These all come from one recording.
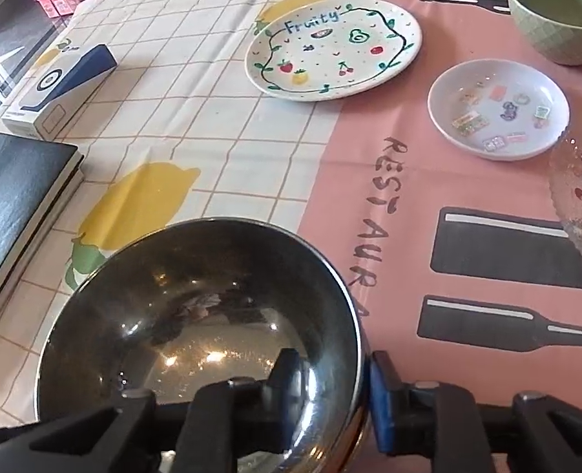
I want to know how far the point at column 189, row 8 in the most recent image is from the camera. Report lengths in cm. 49.7
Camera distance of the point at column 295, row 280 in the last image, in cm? 17.2
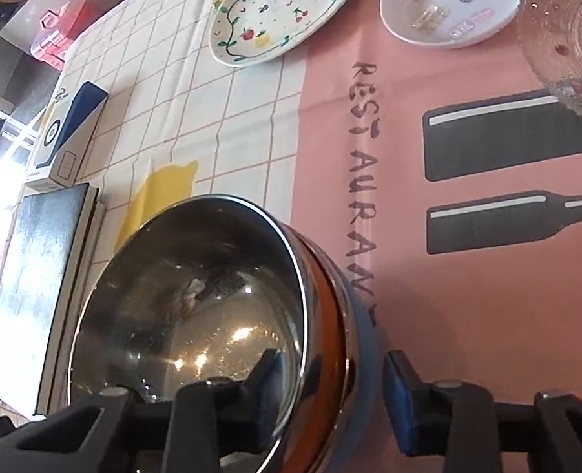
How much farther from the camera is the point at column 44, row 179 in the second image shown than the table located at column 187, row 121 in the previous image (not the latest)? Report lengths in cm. 6.6
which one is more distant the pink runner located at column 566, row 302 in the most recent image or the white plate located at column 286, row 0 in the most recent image white plate
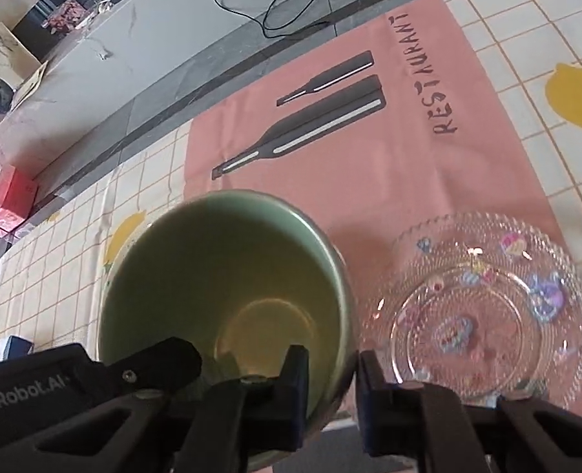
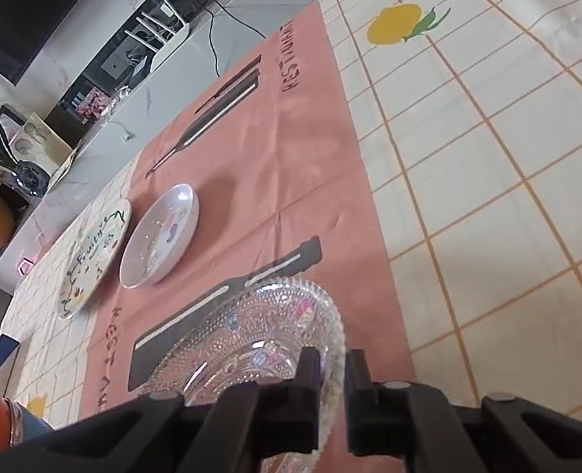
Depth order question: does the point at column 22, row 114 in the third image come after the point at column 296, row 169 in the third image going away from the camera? yes
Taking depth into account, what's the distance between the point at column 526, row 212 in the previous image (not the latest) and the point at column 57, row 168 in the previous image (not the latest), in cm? 184.7
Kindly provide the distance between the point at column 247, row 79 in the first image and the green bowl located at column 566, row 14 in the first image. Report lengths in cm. 27.3
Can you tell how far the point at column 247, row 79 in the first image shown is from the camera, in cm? 39.1
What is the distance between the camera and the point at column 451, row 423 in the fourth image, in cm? 7.6
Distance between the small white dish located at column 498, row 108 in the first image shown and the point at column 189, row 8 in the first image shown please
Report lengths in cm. 36.5
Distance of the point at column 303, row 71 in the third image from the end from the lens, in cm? 32.1
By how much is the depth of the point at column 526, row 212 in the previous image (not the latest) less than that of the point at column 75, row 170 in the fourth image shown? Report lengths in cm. 149.9
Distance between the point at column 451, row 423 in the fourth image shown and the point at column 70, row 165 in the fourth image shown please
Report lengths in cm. 192.6
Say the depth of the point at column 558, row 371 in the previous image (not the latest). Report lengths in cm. 21.5
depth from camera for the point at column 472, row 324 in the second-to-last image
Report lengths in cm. 25.5
